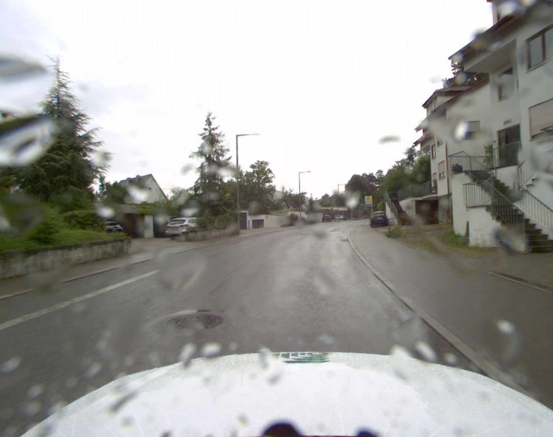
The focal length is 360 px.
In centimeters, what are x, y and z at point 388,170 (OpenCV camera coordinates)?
(1361, -572, 4351)

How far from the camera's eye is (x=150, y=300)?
705 cm

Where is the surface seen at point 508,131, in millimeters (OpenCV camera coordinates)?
(11364, -4179, 17246)

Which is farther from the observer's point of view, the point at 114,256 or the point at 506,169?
the point at 506,169

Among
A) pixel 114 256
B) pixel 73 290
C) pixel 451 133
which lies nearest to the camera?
pixel 73 290

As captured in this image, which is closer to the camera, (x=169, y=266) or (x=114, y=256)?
(x=169, y=266)

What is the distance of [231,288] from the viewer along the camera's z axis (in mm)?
8118

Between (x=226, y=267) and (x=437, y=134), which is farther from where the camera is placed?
(x=437, y=134)

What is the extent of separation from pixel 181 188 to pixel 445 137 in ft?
76.3

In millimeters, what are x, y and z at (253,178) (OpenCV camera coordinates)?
(-4003, -7297, 66531)

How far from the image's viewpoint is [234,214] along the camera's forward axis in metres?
30.3

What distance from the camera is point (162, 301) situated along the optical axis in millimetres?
7021

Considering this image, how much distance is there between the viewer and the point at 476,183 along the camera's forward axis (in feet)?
51.9

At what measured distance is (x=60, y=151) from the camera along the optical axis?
70.8 feet

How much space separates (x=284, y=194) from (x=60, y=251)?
65074 mm

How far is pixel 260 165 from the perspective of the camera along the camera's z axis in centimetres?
6640

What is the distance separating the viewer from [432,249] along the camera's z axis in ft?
45.0

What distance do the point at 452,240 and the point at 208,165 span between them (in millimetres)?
21498

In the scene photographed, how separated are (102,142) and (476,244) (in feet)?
69.8

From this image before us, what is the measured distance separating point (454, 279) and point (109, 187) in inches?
1390

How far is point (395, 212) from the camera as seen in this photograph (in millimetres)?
34124

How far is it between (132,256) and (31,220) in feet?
14.6

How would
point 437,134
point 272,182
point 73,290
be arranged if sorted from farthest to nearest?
point 272,182, point 437,134, point 73,290
